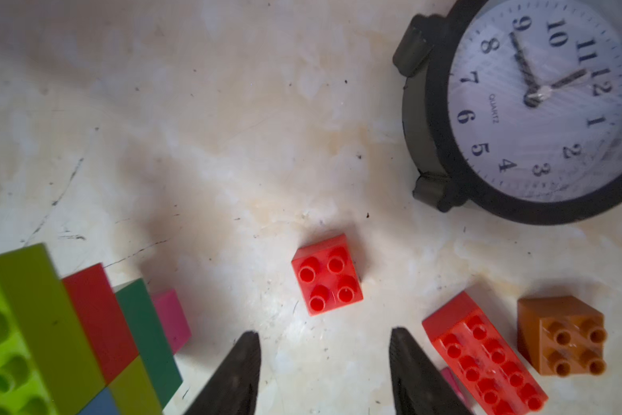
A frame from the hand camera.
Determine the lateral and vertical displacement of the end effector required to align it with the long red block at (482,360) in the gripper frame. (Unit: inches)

right by 3.4 in and down by 1.9 in

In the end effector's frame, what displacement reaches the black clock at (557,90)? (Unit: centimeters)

right by 10.4 cm, up by 7.6 cm and forward by 6.6 cm

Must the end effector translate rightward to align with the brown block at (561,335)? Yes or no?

yes

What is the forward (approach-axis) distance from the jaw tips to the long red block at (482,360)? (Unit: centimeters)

around 3.2 cm

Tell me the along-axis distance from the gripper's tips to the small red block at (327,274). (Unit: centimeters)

around 5.1 cm

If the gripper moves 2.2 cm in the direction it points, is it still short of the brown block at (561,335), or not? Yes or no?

yes

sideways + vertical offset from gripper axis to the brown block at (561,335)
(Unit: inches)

right by 4.9 in and down by 1.3 in

